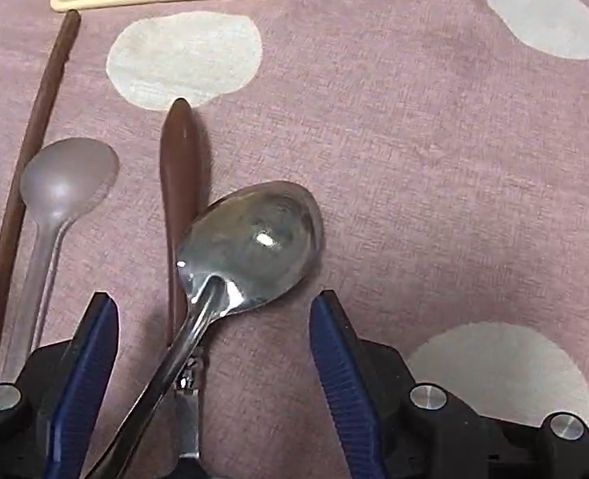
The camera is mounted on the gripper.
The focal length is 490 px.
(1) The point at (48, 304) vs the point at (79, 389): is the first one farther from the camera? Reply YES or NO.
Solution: YES.
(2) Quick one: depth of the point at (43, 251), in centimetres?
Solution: 15.4cm.
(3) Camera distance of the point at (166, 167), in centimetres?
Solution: 16.4cm.
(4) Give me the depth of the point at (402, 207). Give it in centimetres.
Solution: 16.0cm.
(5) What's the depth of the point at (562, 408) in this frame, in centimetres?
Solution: 12.5cm.
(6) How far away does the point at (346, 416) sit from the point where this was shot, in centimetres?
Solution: 8.9cm.
